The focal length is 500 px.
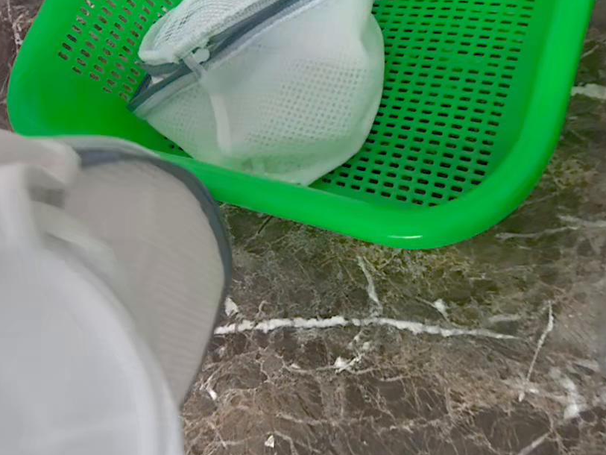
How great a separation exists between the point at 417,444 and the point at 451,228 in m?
0.134

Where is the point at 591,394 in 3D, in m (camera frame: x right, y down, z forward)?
(0.153, 0.083, 0.242)

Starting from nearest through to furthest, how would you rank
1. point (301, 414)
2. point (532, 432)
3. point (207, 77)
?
point (532, 432), point (301, 414), point (207, 77)

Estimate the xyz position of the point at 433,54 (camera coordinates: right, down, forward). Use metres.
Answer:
(0.095, -0.116, 0.349)

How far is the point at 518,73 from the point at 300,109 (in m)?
0.147

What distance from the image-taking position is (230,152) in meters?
0.355

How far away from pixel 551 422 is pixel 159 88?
334mm

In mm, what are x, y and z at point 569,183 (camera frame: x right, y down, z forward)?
(162, -25, 281)

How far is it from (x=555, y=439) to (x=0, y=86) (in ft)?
2.016

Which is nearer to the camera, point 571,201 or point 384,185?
point 571,201

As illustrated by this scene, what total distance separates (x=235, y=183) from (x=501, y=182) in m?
0.135

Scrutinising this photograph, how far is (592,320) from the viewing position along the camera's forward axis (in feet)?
0.828

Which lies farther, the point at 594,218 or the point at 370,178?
the point at 370,178

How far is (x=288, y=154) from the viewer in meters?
0.344

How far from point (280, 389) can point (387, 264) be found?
10.2 centimetres

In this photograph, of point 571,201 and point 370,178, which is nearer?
point 571,201

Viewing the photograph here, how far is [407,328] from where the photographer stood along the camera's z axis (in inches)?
11.88

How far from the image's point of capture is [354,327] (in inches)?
12.56

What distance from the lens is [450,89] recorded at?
1.102ft

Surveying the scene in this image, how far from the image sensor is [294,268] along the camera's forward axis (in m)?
0.354

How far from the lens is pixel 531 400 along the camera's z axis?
255mm

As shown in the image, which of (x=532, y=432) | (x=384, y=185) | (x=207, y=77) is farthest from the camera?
(x=207, y=77)

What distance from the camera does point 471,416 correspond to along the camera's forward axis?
268 mm
